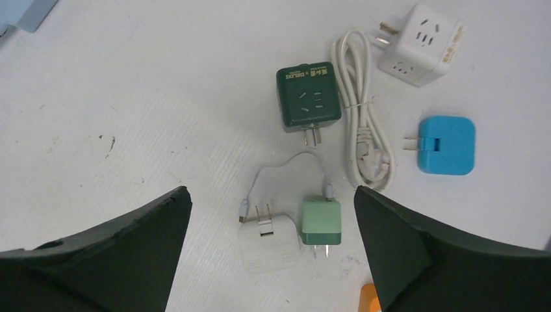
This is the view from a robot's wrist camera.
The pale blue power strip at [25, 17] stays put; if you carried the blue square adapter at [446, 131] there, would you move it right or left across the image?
Left

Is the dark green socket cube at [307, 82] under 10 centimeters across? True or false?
True

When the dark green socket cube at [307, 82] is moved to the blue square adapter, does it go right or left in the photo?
Right

